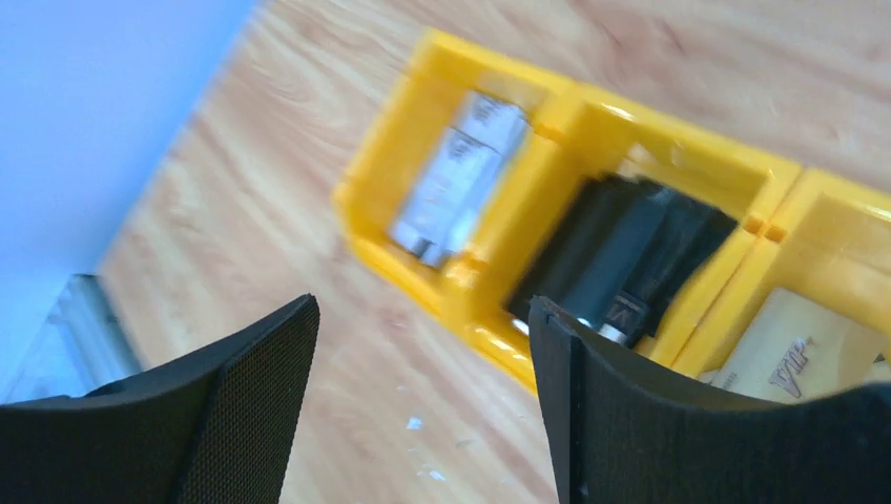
| lateral correction for the tan card at <800, 352> | right: 8.0 inches |
| fingers to the tan card at <800, 352> forward along the tool axis | 1.4 inches |
